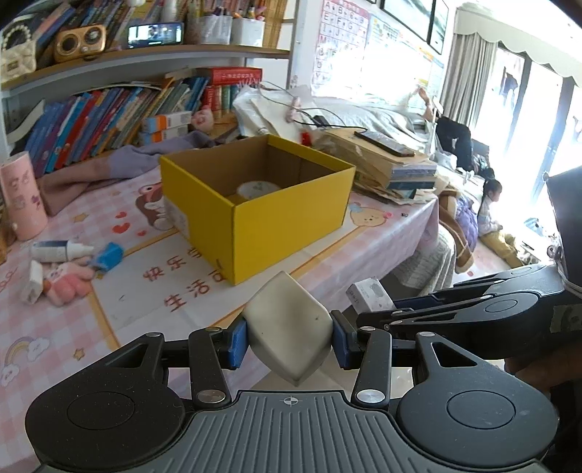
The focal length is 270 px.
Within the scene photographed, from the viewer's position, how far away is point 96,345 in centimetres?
23.9

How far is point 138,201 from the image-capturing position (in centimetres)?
49.0

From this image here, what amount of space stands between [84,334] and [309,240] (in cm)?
35.0

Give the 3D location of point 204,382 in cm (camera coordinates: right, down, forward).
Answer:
(-2.4, 3.6, 6.5)

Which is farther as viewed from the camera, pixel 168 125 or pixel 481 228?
pixel 481 228

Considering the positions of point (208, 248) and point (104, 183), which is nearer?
point (208, 248)

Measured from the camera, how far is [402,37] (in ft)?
5.230

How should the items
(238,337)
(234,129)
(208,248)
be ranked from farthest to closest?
(234,129) → (208,248) → (238,337)

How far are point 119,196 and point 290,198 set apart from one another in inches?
16.21

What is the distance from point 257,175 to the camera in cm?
55.2

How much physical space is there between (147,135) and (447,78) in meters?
3.699

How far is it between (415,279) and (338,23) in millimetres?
1454

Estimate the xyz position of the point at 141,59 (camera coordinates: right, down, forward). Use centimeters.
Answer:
(-43.6, -55.2, 54.6)

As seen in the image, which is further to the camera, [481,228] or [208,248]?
[481,228]

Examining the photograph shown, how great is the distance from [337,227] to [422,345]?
1.329ft

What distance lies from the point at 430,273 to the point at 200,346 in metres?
0.941

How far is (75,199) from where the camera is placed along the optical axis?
472 millimetres

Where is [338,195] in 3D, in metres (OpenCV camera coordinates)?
(0.071, -0.086, 0.417)

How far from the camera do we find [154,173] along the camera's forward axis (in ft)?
1.975

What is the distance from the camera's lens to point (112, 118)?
0.568 m

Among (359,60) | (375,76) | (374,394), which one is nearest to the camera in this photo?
(374,394)

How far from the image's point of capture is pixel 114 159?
525 mm

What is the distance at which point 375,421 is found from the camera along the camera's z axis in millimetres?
50
